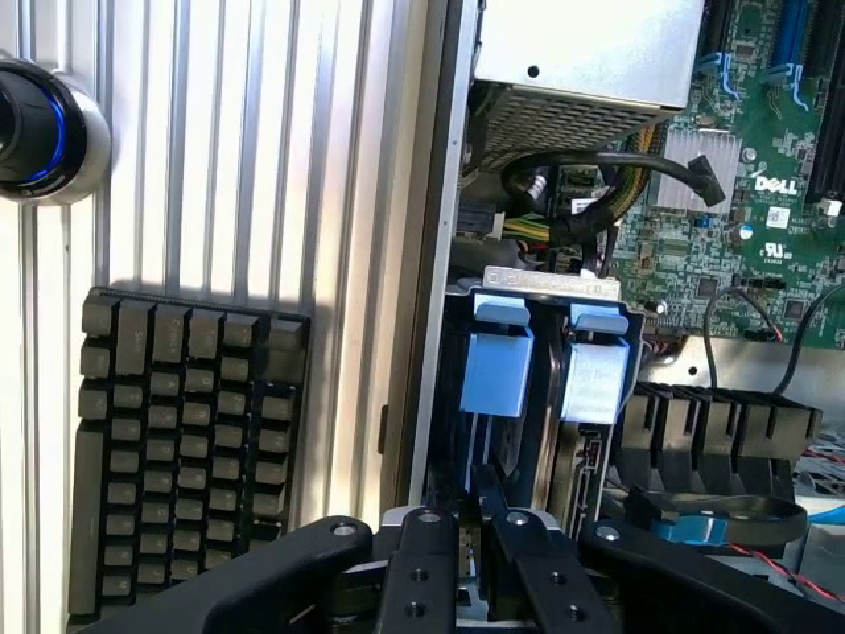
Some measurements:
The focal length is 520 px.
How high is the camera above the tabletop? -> The lens's height over the tabletop is 310 millimetres.
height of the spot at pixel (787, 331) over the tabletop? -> The spot at pixel (787, 331) is 15 millimetres above the tabletop.
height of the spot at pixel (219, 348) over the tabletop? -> The spot at pixel (219, 348) is 32 millimetres above the tabletop.
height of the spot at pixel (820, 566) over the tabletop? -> Relative to the tabletop, the height of the spot at pixel (820, 566) is 102 millimetres.
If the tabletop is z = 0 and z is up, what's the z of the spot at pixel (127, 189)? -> The spot at pixel (127, 189) is 0 millimetres above the tabletop.
